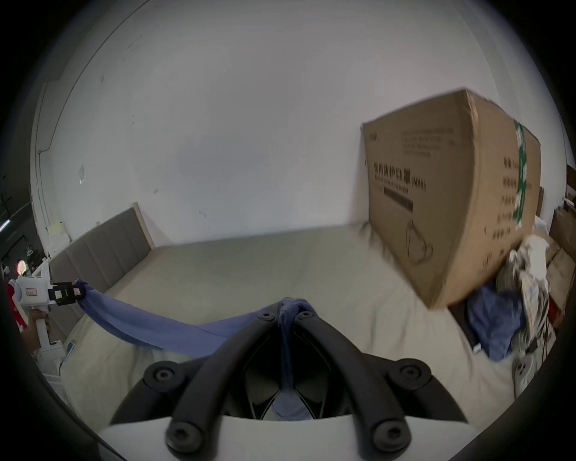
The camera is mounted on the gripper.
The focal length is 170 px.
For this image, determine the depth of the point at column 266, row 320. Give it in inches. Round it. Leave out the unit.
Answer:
3
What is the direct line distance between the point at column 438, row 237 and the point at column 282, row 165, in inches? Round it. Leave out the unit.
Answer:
27
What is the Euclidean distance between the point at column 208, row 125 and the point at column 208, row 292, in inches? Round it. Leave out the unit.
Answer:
31
